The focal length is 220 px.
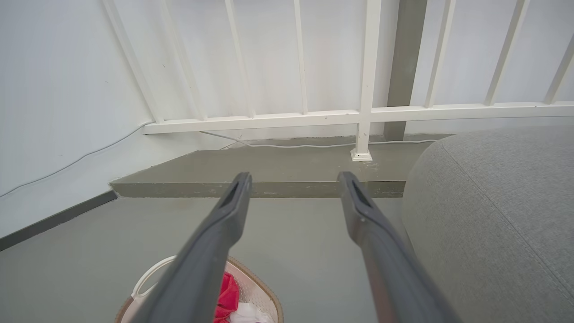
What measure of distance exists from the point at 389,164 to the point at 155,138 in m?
0.937

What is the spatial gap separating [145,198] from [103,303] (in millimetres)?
433

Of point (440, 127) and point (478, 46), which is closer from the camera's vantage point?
point (478, 46)

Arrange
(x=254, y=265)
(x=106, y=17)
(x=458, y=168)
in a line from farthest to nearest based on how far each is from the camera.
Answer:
(x=106, y=17), (x=254, y=265), (x=458, y=168)

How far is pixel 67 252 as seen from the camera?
2.272ft

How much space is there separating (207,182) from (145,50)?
1.752 ft

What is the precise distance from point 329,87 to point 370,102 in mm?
274

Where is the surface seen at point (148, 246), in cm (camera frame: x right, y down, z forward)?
(-43.5, 27.2, 68.6)

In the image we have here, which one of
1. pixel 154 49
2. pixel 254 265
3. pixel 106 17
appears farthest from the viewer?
pixel 154 49

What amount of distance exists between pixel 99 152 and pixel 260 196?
0.643 meters

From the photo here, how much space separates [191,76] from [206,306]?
0.827 metres

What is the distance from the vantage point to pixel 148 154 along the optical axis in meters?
0.937

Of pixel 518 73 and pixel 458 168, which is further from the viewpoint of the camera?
pixel 518 73

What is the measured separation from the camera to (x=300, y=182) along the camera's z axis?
760 mm

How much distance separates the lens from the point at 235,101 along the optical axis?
1.032 m

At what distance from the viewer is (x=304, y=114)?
2.534 feet

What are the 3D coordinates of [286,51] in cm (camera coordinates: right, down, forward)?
(0.3, -43.9, 88.7)

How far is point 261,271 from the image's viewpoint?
57.2 cm

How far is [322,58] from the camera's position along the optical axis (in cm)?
88.5

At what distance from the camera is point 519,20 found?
550mm

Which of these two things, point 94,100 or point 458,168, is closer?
point 458,168

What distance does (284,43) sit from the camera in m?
0.872

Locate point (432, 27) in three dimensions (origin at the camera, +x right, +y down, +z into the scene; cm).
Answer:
(51.0, -46.2, 74.2)
